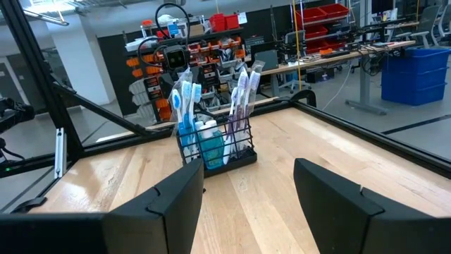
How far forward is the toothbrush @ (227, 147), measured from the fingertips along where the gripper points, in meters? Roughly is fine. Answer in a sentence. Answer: For the fingertips to be even with the toothbrush @ (227, 147), the arm must advance 0.33 m.
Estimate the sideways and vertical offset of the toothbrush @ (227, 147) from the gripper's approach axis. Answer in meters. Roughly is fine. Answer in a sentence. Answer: In the tool frame, pointing the fingers straight at the toothbrush @ (227, 147) calls for a shift of 0.01 m left and 0.15 m down.
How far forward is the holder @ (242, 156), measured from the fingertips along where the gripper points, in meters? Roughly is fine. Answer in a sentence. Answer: For the fingertips to be even with the holder @ (242, 156), the arm must advance 0.34 m.
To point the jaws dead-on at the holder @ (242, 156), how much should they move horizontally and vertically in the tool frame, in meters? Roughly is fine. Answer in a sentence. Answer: The alignment correction needed for the holder @ (242, 156) in gripper coordinates is 0.02 m right and 0.17 m down.
